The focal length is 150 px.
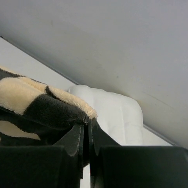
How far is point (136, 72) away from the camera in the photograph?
0.671m

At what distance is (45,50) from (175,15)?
2.000 ft

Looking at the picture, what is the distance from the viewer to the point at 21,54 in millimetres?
791

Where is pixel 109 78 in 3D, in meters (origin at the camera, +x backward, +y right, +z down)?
(-0.749, 0.074, -0.075)

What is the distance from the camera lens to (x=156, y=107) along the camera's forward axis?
736 millimetres

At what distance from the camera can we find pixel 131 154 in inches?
1.32

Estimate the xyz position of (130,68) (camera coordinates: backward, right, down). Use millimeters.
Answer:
(-672, 156, -109)

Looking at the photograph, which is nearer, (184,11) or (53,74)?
(184,11)

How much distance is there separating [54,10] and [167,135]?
2.672ft

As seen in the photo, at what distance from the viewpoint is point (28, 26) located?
76.7cm

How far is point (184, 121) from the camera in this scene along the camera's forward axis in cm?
71.6

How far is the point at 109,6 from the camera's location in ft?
1.836

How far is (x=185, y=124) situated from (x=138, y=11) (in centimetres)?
54.3

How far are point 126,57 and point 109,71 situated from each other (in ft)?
0.350

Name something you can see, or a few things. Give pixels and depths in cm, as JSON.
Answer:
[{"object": "pillow", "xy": [117, 113], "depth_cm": 70.2}]

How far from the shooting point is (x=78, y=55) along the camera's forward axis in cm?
74.3

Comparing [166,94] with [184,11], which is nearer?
[184,11]

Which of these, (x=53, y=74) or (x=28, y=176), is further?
(x=53, y=74)
